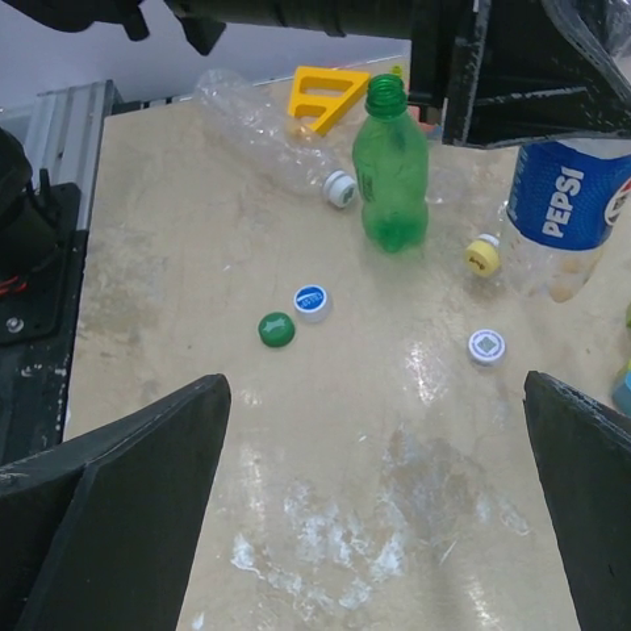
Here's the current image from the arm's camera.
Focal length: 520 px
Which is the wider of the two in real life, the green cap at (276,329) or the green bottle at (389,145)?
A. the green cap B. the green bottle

B

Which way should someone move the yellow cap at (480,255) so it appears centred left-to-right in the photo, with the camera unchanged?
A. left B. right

A

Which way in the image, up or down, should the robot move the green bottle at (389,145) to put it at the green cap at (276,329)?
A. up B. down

B

